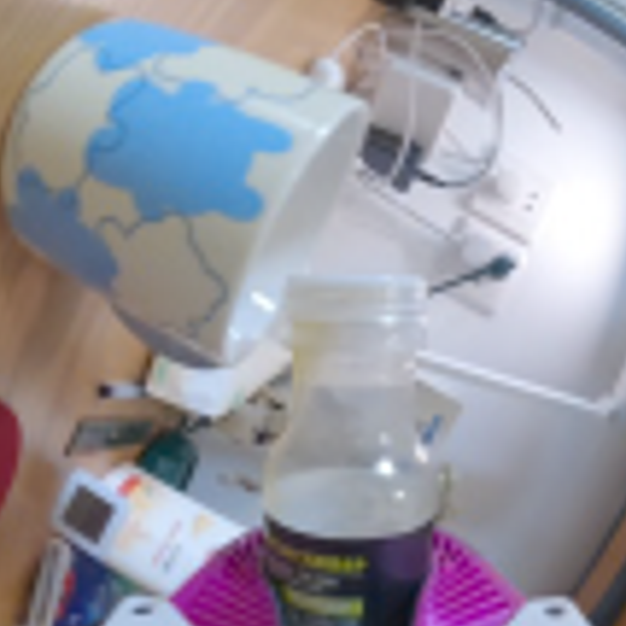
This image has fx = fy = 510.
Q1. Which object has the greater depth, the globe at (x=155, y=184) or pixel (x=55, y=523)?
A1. pixel (x=55, y=523)

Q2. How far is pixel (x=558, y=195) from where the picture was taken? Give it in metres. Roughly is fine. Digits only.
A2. 0.54

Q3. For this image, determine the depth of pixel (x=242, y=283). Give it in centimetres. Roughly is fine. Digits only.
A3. 11

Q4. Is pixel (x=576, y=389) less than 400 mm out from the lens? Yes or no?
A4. no

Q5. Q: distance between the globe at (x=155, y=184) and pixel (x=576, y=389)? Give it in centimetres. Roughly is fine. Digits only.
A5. 56

